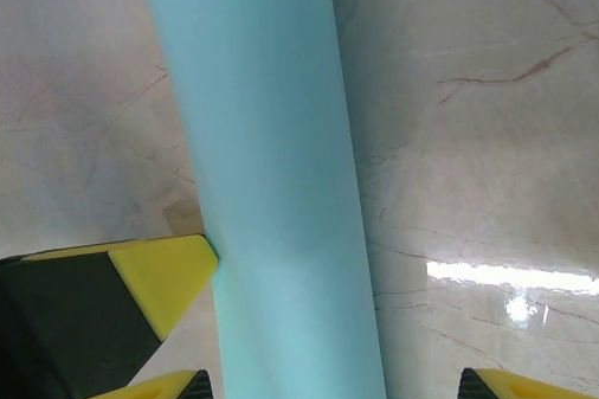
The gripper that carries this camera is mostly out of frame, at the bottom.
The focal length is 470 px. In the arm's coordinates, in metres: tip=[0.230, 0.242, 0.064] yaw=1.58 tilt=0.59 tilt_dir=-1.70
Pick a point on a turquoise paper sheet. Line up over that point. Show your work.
Turquoise paper sheet: at (242, 1)
Spot straight below the gripper: (438, 277)
Offset right in the picture ≈ -0.044 m
Offset up in the picture ≈ 0.073 m
Picture right, in the arm's axes = (cos(yaw), sin(yaw)) = (cos(1.58), sin(1.58)) = (-0.009, 1.000)
Picture up, in the arm's axes = (-sin(yaw), cos(yaw)) = (-1.000, -0.009)
Move = offset right × picture right + offset up × picture up = -0.044 × (-0.009, 1.000) + 0.073 × (-1.000, -0.009) = (-0.073, -0.045) m
New position = tip + move = (0.230, 0.242) + (-0.073, -0.045) = (0.157, 0.197) m
Length of the move = √((-0.073)² + (-0.045)²) = 0.086 m
Lined up already (within 0.02 m)? 0.086 ≥ 0.02, so no
